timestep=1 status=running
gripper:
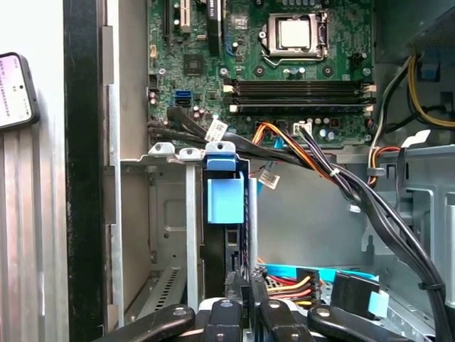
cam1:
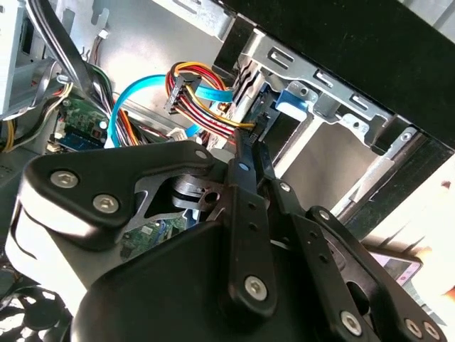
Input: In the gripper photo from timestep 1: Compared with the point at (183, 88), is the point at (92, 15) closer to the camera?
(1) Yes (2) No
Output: (1)
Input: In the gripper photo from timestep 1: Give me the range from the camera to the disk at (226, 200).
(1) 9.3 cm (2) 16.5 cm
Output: (2)
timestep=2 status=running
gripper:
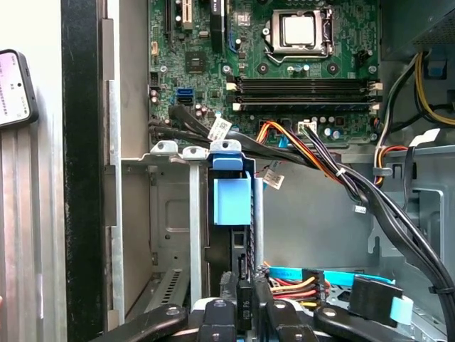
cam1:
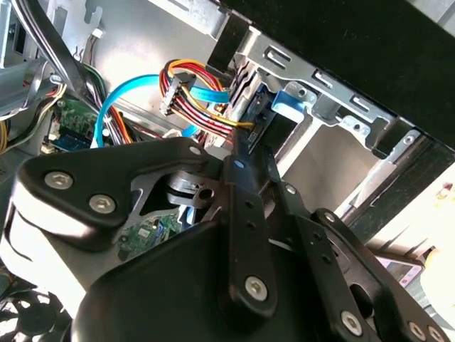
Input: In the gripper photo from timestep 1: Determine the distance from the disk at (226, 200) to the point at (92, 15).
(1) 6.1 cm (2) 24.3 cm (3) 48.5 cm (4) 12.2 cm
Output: (4)
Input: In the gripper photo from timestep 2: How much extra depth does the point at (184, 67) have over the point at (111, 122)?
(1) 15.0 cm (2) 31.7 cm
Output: (1)
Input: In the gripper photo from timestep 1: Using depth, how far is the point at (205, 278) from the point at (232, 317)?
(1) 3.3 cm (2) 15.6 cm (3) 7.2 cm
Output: (3)
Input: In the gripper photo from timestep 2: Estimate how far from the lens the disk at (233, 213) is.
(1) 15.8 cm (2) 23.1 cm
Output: (1)
